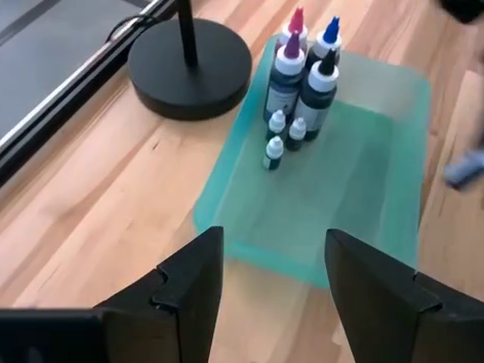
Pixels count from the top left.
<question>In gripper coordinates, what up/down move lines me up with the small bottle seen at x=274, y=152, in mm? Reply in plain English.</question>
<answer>The gripper's vertical error to the small bottle seen at x=274, y=152, expressed in its own frame, is 29 mm down.</answer>
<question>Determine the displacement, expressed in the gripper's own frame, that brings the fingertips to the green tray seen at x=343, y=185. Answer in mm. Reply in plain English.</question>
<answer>The fingertips will meet the green tray seen at x=343, y=185 after a gripper-frame move of 93 mm to the right, 69 mm down and 256 mm forward.</answer>
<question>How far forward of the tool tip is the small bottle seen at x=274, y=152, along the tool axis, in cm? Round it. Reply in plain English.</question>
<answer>Moving straight along its axis, the tool tip reaches the level of the small bottle seen at x=274, y=152 after 24 cm.</answer>
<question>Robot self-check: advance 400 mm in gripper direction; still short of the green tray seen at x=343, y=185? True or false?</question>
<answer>false</answer>
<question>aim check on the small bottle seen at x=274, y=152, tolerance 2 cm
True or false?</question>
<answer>false</answer>
